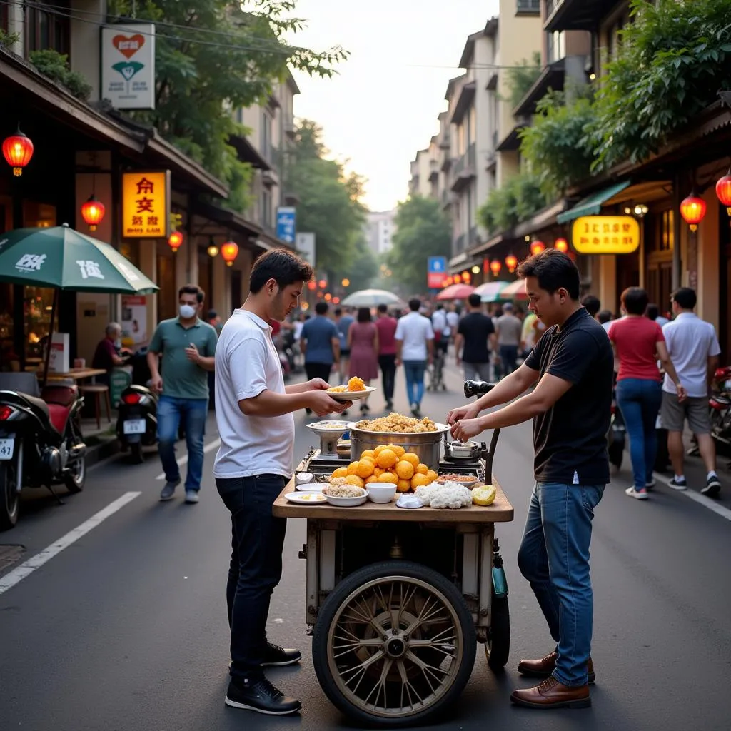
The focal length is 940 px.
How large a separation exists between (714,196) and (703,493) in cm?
786

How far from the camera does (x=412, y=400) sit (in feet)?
55.4

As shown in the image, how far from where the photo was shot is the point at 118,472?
11070mm

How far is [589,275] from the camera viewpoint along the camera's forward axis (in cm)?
2389

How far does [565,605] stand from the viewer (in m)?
4.29

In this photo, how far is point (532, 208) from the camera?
2772 centimetres

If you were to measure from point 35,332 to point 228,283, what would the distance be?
1722cm

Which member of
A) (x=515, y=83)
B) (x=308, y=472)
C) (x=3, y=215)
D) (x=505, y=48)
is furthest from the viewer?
(x=505, y=48)

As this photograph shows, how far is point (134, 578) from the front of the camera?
646 centimetres

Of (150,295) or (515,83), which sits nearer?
(150,295)

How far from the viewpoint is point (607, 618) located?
563 centimetres

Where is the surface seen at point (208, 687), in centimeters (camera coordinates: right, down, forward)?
(-76, 156, 454)

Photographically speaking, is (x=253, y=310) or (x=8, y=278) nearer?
(x=253, y=310)

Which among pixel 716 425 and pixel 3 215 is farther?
pixel 3 215

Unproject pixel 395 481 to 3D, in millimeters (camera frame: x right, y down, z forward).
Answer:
(137, 537, 4336)

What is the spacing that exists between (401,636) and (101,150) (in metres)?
14.0

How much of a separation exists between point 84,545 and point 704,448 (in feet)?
19.9

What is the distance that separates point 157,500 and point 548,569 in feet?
18.0

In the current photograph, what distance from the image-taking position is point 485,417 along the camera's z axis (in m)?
4.27

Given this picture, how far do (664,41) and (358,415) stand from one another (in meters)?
7.75

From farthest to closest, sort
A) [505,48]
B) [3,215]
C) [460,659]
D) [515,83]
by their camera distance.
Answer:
[505,48] > [515,83] > [3,215] > [460,659]

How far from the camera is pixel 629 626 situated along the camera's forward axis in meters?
5.48

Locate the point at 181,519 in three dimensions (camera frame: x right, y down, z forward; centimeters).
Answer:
(-164, 137, 834)
